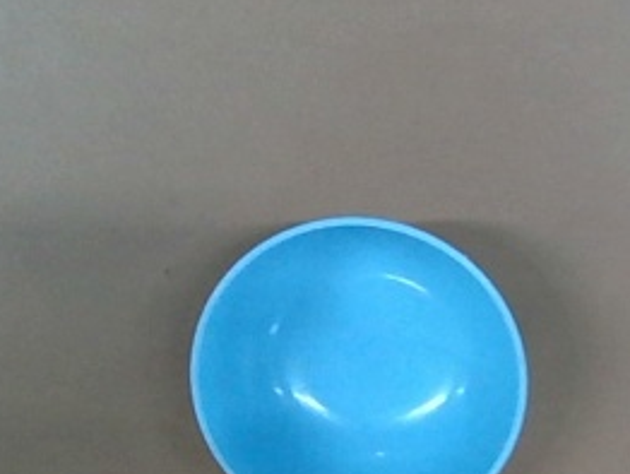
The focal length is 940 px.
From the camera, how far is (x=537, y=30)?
39.8cm

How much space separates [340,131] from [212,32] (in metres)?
0.066

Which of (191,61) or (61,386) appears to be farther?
(61,386)

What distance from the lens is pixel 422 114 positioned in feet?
1.348

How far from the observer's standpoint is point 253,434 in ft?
1.322

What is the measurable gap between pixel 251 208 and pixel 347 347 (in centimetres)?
7.5

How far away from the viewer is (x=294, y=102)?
1.377 ft

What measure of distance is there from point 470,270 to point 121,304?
0.170 metres

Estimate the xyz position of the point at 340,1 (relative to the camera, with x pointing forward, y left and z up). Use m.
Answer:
(0.410, -0.012, 0.097)

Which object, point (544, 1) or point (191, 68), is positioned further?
point (191, 68)

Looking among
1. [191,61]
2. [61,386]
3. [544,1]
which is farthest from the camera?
[61,386]

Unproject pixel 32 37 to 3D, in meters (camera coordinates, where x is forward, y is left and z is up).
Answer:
(0.435, 0.116, 0.082)

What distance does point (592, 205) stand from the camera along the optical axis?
15.86 inches

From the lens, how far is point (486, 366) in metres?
0.391

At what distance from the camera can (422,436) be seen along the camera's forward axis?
409mm

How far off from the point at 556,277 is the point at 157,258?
0.588ft

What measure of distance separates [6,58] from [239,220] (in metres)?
0.117

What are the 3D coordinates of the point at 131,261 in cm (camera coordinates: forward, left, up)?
(44.1, 8.0, -1.2)

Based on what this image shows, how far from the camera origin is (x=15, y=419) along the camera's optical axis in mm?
461

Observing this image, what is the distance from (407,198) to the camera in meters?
0.417

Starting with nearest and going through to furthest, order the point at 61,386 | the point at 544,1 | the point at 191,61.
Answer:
the point at 544,1 → the point at 191,61 → the point at 61,386

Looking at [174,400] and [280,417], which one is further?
[174,400]

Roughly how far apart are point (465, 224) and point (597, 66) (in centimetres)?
8.8
